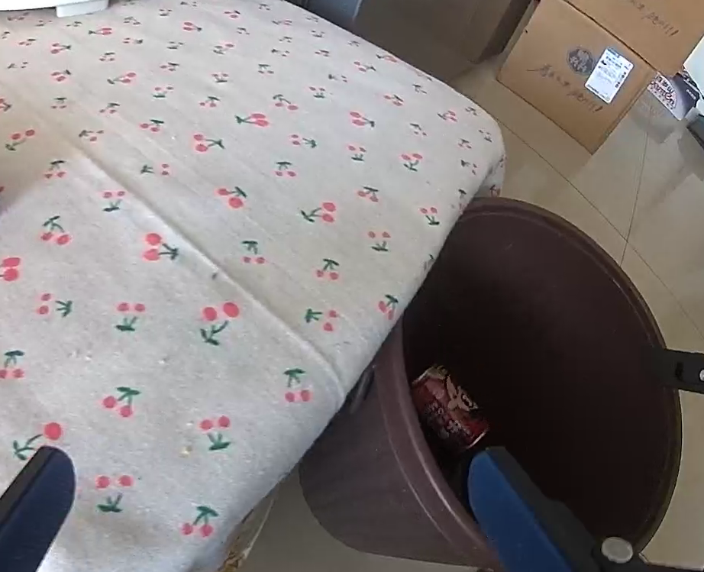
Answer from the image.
Operator: how far is it point (20,565) to point (313,233)
[1] 8.0 centimeters
[2] 3.7 centimeters
[3] 17.3 centimeters
Robot: [3] 17.3 centimeters
Operator: how far is it point (518,59) to point (305,408)
[1] 224.8 centimeters
[2] 116.4 centimeters
[3] 60.3 centimeters
Robot: [2] 116.4 centimeters
Operator: how far is it point (561,411) to point (492,314)
[1] 11.8 centimeters
[2] 5.9 centimeters
[3] 2.9 centimeters
[4] 1.4 centimeters
Robot: [1] 11.8 centimeters
Operator: Tell me the distance from the viewpoint to point (20,565).
[1] 3.7 centimeters
[2] 5.9 centimeters
[3] 9.6 centimeters
[4] 15.5 centimeters
Robot: [2] 5.9 centimeters
Operator: Please report the distance between the lens and point (170,463).
[1] 26.9 centimeters
[2] 13.4 centimeters
Robot: [2] 13.4 centimeters
Operator: Estimate the distance between the camera and point (305,408).
[1] 33.5 centimeters
[2] 16.3 centimeters
[3] 69.1 centimeters
Robot: [2] 16.3 centimeters
Operator: Estimate the camera's range to point (313,233).
[1] 35.6 centimeters
[2] 20.8 centimeters
Robot: [2] 20.8 centimeters
Operator: How far is point (518,59) from where the picture was taken?
[1] 104.1 centimeters
[2] 53.3 centimeters
Robot: [1] 104.1 centimeters
